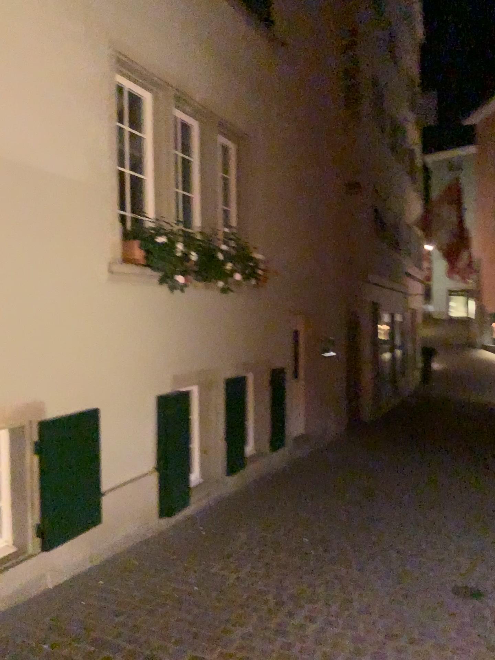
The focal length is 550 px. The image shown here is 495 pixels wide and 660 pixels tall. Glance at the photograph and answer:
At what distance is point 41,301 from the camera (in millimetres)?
3482

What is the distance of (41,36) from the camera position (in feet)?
11.3

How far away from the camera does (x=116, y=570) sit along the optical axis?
150 inches

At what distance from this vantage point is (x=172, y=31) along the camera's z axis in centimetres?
497

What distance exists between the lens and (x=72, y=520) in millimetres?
3645

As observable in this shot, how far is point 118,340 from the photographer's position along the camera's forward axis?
4.16 m

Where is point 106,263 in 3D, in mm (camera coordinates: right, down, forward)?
(-1026, -436, 4012)

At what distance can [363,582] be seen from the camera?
3.68 metres

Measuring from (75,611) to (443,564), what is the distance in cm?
255

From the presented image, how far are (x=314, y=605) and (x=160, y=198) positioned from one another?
3435 mm

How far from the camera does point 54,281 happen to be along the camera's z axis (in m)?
3.57

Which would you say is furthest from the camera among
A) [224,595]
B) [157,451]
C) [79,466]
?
[157,451]

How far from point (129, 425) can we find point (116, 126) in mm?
2283

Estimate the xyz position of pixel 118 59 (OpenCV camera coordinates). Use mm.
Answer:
(-963, -1985, 4145)

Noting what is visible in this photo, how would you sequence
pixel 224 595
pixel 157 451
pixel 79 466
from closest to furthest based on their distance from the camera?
pixel 224 595
pixel 79 466
pixel 157 451

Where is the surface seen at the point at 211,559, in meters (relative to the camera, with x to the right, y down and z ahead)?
(-0.25, 1.72, 4.00)

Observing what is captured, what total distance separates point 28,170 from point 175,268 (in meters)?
1.41

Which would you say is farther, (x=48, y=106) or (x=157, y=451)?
(x=157, y=451)

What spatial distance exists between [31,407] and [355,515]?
3028mm

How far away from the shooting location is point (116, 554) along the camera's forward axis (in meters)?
4.05

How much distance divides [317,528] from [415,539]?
0.79 metres
